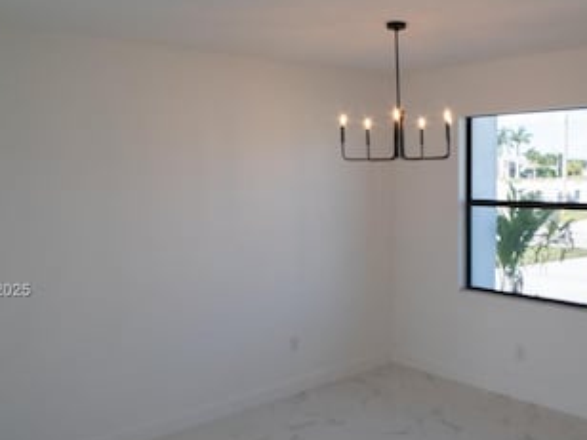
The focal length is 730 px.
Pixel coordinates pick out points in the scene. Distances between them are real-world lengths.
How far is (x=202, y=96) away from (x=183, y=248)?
1.05m

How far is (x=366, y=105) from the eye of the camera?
6131 millimetres

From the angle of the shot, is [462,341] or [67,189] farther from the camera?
[462,341]

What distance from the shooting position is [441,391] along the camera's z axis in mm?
5664

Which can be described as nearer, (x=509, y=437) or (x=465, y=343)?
(x=509, y=437)

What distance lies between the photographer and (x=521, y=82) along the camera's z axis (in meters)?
5.23

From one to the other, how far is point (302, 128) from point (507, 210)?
1727 millimetres

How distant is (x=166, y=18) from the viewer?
4103 mm

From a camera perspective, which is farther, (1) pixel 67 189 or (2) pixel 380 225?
(2) pixel 380 225

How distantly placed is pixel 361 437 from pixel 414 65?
287 centimetres

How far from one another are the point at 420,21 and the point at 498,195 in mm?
2095

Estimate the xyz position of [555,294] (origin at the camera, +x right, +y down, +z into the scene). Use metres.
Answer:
(1.95, 0.55, 5.18)

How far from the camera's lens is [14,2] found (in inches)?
151

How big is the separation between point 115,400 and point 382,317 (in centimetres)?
250

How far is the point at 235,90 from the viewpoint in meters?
5.35

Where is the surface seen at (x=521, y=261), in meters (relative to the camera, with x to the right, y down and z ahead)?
(1.77, 0.32, 5.46)

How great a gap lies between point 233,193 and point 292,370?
1.50 meters

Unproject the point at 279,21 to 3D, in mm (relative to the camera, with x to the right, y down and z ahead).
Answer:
(-60, -1064, 4110)

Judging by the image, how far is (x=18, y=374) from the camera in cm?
449

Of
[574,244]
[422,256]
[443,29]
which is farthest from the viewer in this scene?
[422,256]

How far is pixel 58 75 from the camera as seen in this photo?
15.1 feet

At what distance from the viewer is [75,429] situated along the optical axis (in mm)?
4695

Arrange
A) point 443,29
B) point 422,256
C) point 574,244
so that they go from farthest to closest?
point 422,256, point 574,244, point 443,29
